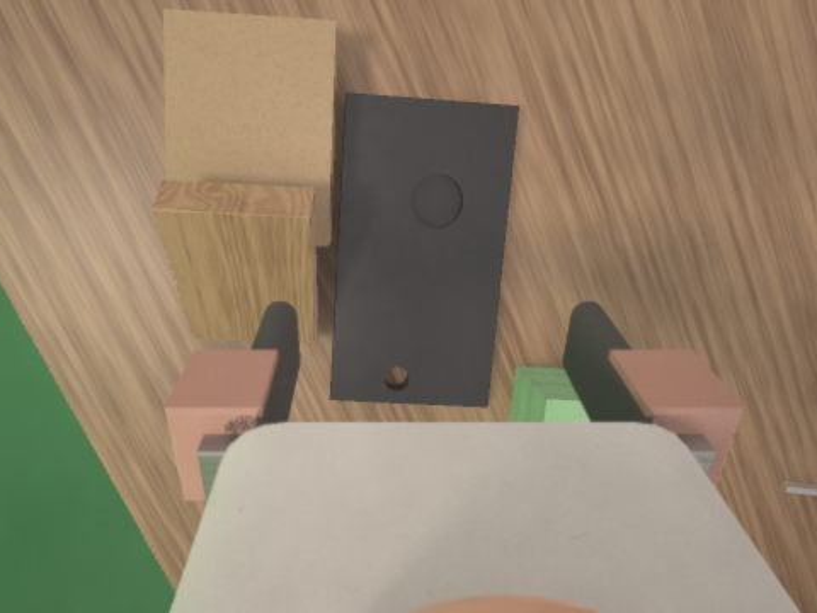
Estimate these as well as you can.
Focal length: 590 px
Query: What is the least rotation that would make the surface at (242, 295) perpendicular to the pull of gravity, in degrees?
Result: 41
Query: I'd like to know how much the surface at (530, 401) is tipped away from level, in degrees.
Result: 90
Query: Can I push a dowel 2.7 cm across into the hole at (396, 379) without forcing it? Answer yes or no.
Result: No
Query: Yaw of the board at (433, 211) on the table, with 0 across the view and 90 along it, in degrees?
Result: 86
